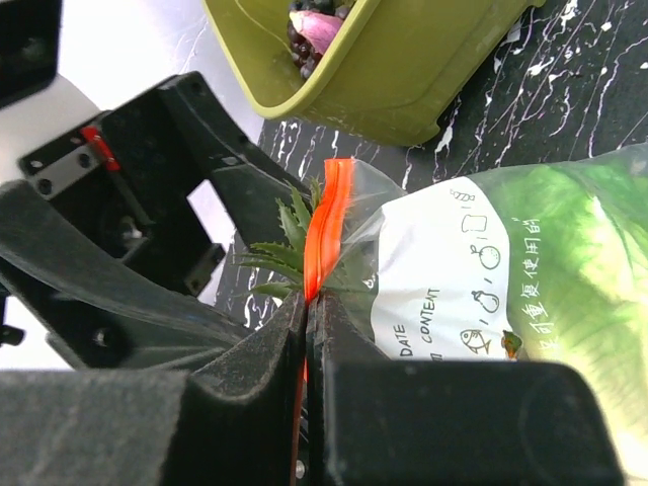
Is pixel (359, 112) less than 19 inches from the camera?
a. Yes
b. No
Answer: a.
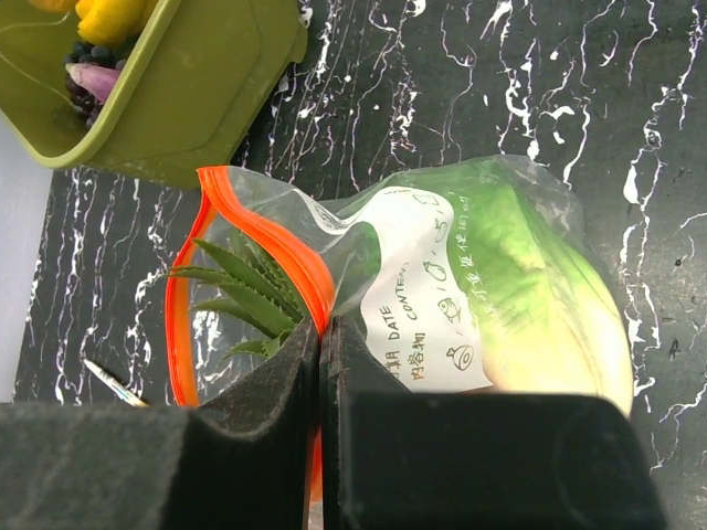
Is pixel (456, 326) less than 10 inches from the camera?
a. No
b. Yes
Answer: b.
